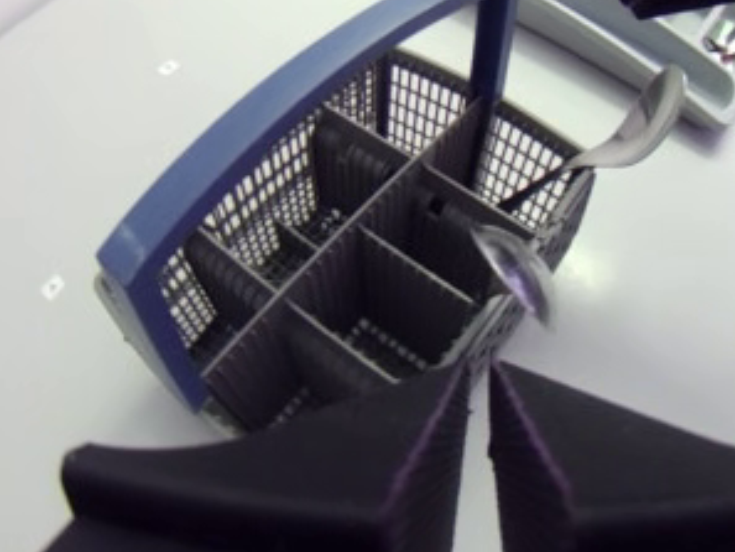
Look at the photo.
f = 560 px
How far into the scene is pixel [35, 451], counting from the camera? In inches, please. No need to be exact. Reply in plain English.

Measured from the camera, pixel [35, 451] is 12 in away.

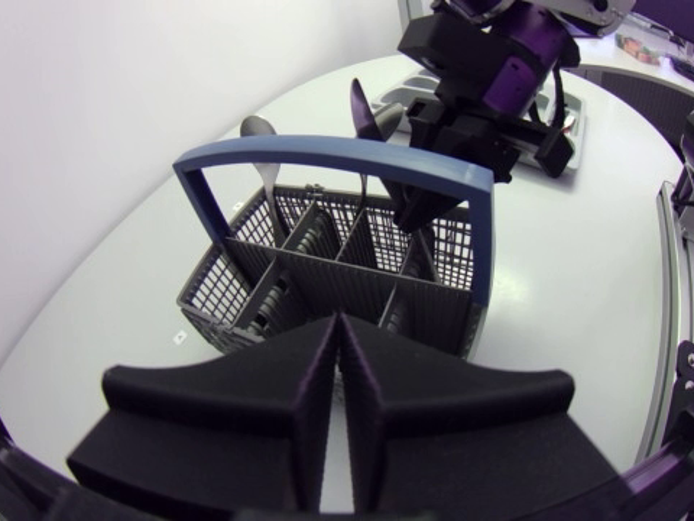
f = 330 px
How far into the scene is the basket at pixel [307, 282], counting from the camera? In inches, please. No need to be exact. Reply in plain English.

Measured from the camera, the basket at pixel [307, 282] is 11 in away.

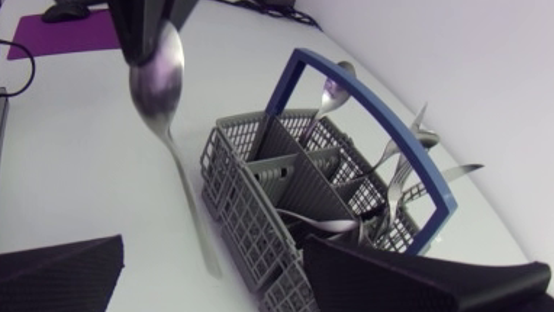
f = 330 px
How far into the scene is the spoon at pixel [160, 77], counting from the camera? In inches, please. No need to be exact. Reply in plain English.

Measured from the camera, the spoon at pixel [160, 77] is 4 in away.

